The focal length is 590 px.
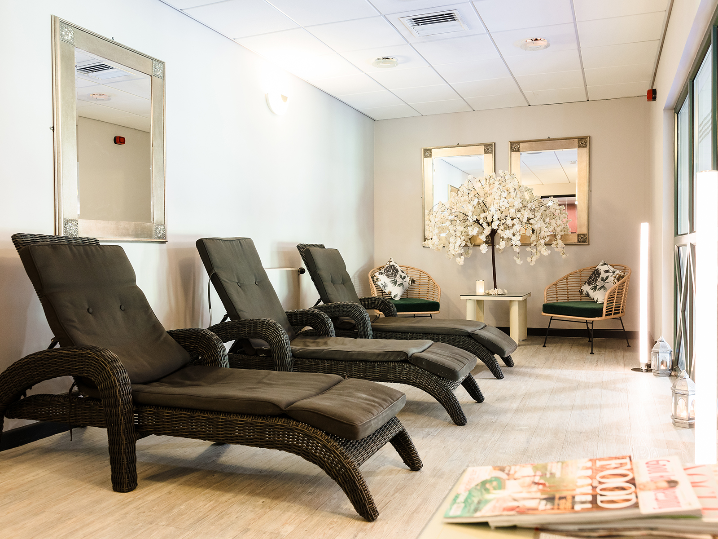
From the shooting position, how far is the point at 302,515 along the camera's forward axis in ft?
7.19

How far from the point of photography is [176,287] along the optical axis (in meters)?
4.14

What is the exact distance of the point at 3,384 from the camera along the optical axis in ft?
8.95

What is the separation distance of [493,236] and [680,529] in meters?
5.78

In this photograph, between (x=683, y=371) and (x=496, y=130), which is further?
(x=496, y=130)

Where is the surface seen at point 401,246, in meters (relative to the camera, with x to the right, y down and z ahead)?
(0.54, -0.29, 7.45)

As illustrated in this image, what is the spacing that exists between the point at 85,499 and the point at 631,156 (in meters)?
6.17

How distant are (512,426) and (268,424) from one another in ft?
5.14

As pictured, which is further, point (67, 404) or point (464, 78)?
point (464, 78)

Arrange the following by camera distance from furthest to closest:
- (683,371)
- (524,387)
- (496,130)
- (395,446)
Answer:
(496,130), (524,387), (683,371), (395,446)

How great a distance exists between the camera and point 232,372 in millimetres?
2904

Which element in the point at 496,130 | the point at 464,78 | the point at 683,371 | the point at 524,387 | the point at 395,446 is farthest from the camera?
the point at 496,130

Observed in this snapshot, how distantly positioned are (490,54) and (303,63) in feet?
5.39

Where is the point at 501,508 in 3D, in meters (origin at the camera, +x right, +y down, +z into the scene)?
(0.22, 0.37, 0.90)

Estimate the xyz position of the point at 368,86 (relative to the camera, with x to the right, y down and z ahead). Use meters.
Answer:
(0.10, -1.87, 6.01)

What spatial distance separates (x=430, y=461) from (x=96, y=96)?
2.79m

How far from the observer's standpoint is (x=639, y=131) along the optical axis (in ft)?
21.0

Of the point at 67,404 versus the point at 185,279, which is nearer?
the point at 67,404

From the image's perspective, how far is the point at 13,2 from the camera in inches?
119

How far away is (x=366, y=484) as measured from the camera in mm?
2440

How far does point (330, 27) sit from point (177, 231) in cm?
190

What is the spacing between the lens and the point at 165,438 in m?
3.21

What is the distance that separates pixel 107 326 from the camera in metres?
2.93
